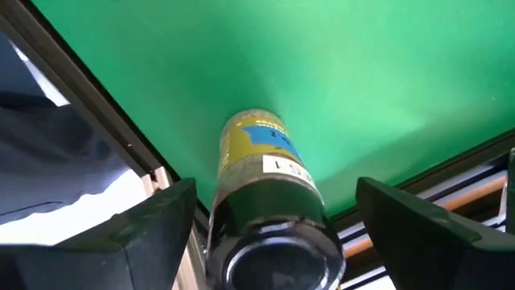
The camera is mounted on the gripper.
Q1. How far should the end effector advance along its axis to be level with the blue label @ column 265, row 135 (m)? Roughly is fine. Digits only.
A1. 0.02

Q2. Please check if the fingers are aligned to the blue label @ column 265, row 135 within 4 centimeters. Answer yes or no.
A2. yes

